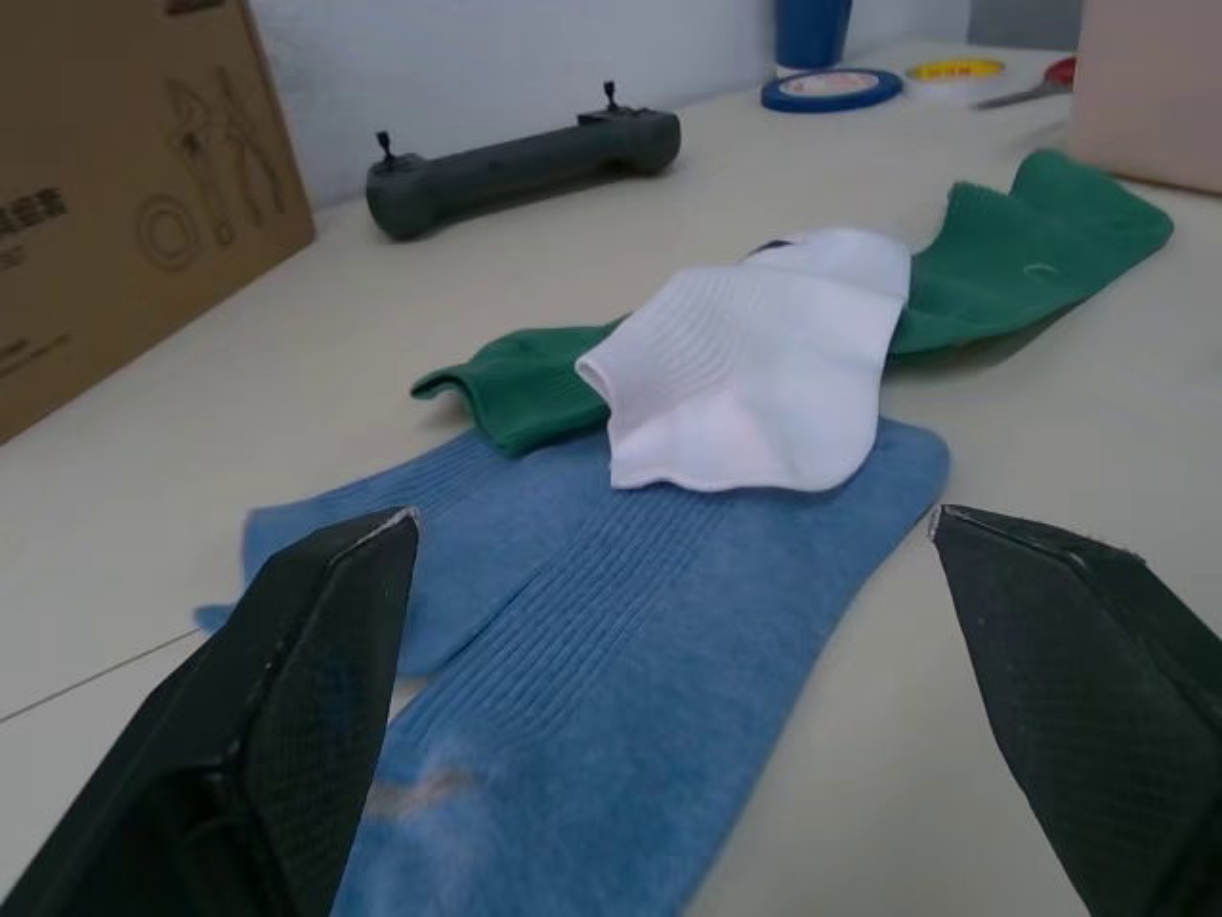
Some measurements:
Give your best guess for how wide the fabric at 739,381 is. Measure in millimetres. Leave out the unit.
102
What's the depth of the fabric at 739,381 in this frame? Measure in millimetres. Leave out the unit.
240
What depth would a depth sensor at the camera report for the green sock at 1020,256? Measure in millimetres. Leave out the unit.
318
